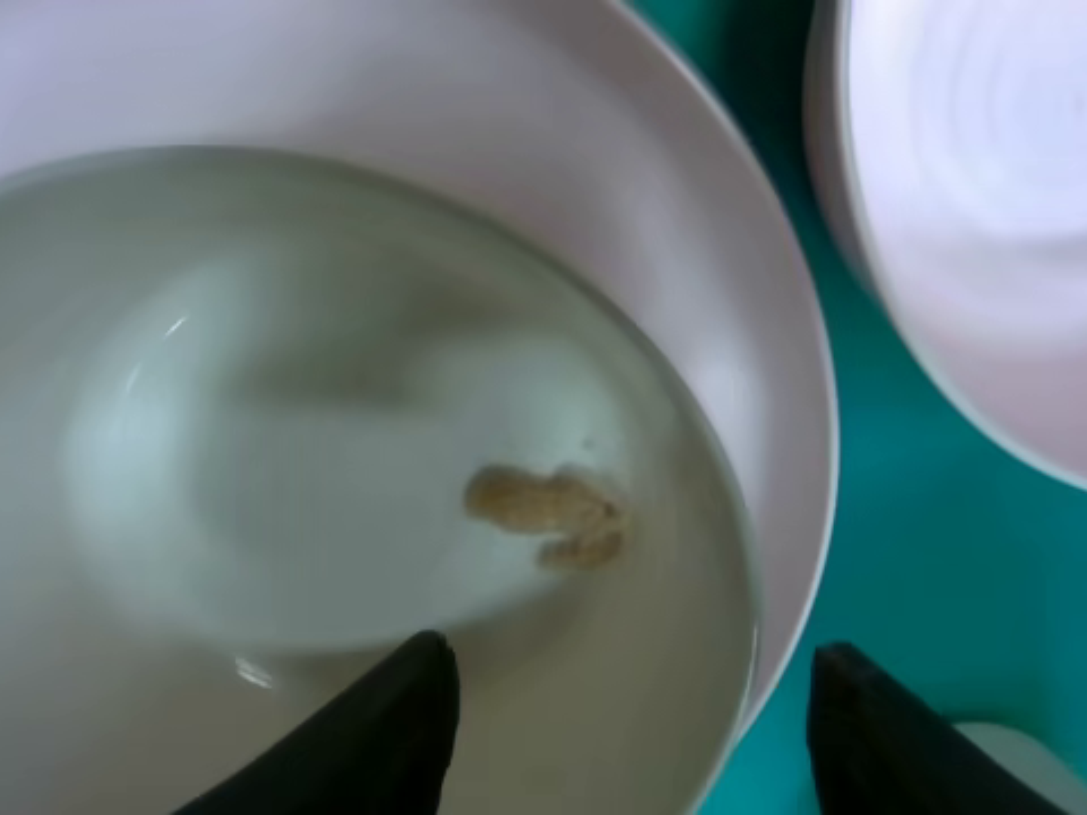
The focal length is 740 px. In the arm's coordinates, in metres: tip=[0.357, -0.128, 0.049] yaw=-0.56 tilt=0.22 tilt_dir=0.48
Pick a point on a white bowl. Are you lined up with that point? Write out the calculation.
White bowl: pixel (1083, 157)
Spot straight below the gripper: (604, 525)
Gap right in the picture ≈ 0.087 m
Gap up in the picture ≈ 0.068 m
Picture right, in the arm's axes = (cos(yaw), sin(yaw)) = (cos(-0.56), sin(-0.56)) = (0.847, -0.531)
Picture up, in the arm's axes = (-sin(yaw), cos(yaw)) = (0.531, 0.847)
Move = gap right * picture right + gap up * picture up = 0.087 * (0.847, -0.531) + 0.068 * (0.531, 0.847) = (0.110, 0.011) m
New position = tip + move = (0.357, -0.128) + (0.110, 0.011) = (0.467, -0.117) m
Length of the move = sqrt(0.110^2 + 0.011^2) = 0.111 m
Lined up (within 0.02 m)? 0.111 >= 0.02, so no
